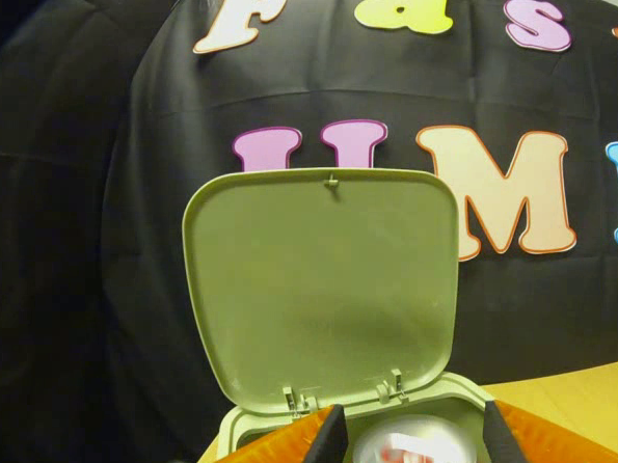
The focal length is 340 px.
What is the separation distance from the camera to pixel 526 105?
0.532 metres

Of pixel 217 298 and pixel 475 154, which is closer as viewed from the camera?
pixel 217 298

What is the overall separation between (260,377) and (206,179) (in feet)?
1.736

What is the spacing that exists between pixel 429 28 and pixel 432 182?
0.593m

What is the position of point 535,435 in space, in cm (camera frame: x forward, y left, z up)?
(7.2, -7.1, -7.9)

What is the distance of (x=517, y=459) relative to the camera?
6.1 centimetres

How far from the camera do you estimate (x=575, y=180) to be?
520mm

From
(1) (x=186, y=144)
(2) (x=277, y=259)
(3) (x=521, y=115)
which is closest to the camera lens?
(2) (x=277, y=259)

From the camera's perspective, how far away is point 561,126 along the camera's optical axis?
0.518 metres

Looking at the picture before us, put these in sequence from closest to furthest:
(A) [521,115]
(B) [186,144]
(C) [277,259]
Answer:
(C) [277,259] < (A) [521,115] < (B) [186,144]

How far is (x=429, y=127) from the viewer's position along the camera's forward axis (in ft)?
1.864

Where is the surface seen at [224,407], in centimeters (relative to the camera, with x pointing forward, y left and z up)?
(71.5, 24.7, -47.7)

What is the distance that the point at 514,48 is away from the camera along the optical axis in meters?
0.527

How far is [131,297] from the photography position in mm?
728

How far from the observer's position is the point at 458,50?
54.8cm

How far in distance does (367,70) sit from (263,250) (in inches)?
21.44

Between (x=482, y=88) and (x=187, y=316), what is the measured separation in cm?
82.6

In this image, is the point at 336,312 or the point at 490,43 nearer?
the point at 336,312

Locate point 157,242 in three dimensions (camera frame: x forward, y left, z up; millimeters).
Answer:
(697, 347, -18)

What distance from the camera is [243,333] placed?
0.212 m

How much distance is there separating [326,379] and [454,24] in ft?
2.521

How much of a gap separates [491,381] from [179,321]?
731mm

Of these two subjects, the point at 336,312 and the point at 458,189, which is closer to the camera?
the point at 336,312
